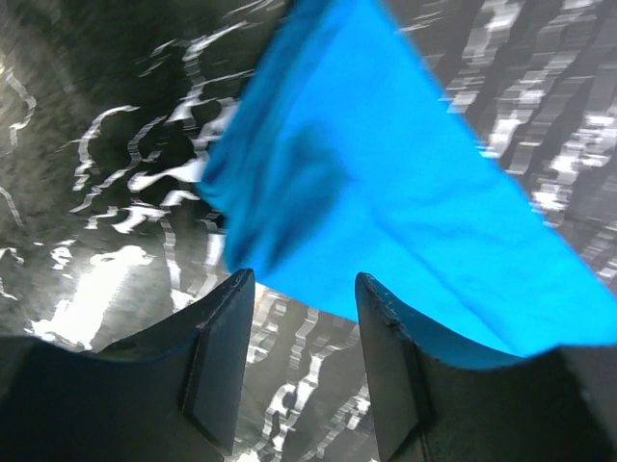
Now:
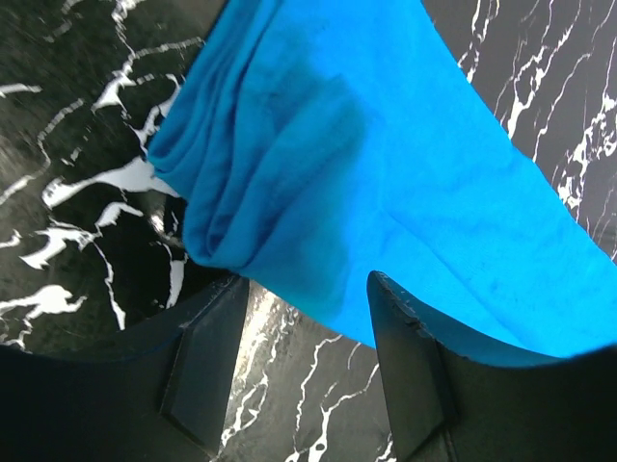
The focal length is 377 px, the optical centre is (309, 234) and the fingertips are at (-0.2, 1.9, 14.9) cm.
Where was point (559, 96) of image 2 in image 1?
[558, 113]
